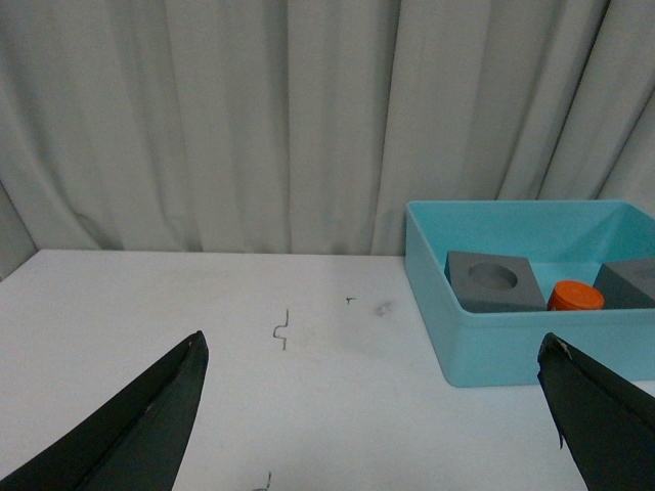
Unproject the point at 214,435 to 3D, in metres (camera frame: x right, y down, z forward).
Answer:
(-0.101, 0.165, 0.364)

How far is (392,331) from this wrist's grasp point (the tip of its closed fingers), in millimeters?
391

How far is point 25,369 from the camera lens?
42.8 centimetres

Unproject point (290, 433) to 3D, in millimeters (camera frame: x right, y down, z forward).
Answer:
(-33, 164, 367)

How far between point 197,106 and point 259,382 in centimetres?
32.4

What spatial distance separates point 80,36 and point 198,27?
12.9 cm

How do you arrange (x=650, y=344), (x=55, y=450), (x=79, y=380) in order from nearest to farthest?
(x=55, y=450) < (x=650, y=344) < (x=79, y=380)

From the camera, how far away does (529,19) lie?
445mm

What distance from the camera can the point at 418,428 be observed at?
1.221 ft

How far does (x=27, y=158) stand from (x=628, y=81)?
745mm

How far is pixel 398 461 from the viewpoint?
1.131ft

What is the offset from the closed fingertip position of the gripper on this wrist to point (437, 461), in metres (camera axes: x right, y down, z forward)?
(0.085, 0.158, 0.243)

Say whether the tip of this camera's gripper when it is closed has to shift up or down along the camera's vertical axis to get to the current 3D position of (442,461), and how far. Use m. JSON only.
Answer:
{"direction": "down", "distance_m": 0.158}

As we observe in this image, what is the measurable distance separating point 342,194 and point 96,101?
0.32 m

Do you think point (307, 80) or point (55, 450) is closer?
point (55, 450)

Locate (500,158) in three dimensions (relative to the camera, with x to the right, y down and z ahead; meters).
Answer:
(0.230, -0.123, 0.537)

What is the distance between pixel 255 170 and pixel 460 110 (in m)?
0.27

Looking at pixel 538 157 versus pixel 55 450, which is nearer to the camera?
pixel 55 450

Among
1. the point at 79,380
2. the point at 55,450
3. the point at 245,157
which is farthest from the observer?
the point at 245,157

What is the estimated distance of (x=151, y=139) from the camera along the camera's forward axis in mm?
518

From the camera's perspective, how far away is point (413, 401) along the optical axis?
0.40 metres

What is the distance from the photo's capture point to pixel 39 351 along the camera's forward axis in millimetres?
451

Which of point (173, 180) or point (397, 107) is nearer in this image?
point (397, 107)

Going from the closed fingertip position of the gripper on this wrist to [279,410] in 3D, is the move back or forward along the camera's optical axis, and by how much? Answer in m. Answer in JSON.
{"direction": "forward", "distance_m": 0.285}

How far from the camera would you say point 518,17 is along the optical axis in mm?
445

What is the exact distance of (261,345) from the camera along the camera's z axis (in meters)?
0.46

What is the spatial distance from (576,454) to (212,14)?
0.48 metres
